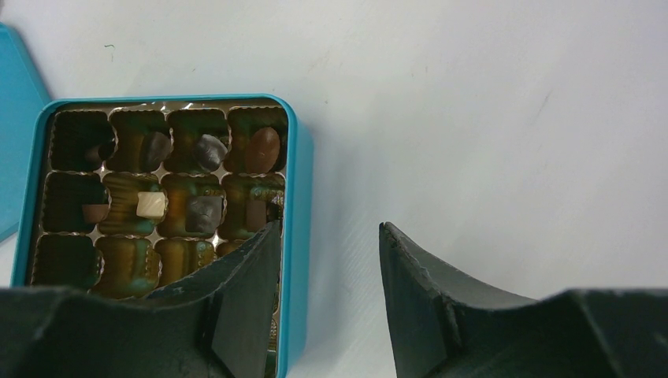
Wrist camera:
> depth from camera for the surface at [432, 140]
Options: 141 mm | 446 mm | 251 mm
251 mm
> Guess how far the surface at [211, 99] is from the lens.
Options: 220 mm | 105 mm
220 mm
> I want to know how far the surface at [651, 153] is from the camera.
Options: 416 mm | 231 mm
231 mm
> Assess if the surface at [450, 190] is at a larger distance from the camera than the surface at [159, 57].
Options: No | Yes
No
